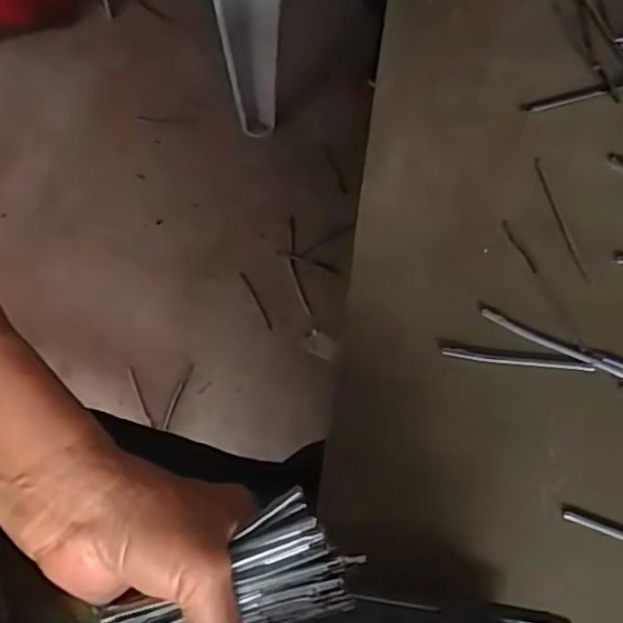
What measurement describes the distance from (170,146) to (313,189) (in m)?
0.25

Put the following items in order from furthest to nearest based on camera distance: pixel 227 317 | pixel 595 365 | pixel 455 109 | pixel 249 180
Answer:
1. pixel 249 180
2. pixel 227 317
3. pixel 455 109
4. pixel 595 365

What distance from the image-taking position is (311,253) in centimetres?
106.2

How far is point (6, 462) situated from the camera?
0.902 feet

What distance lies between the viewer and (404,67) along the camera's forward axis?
529 mm

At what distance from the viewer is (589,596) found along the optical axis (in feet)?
1.38

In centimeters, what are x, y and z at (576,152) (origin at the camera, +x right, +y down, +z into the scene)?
(21.0, -12.6, 53.1)

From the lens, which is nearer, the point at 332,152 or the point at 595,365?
the point at 595,365

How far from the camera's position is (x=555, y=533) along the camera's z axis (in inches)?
16.93

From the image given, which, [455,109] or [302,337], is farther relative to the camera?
[302,337]

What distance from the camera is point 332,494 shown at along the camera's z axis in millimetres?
433

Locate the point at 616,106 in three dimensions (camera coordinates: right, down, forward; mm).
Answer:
(247, -166, 546)

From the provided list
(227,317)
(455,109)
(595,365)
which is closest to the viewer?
(595,365)

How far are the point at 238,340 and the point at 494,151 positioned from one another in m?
0.55

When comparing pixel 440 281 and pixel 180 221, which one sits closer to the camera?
pixel 440 281

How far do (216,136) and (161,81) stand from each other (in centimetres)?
13.9

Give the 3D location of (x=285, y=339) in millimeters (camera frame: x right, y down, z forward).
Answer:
(-39, 42, 994)

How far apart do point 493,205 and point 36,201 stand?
801 millimetres

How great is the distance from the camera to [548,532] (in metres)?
0.43

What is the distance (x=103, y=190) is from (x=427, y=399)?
2.568ft

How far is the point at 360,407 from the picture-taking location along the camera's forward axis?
454 mm

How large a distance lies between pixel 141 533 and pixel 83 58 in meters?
1.08

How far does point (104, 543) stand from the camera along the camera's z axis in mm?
267
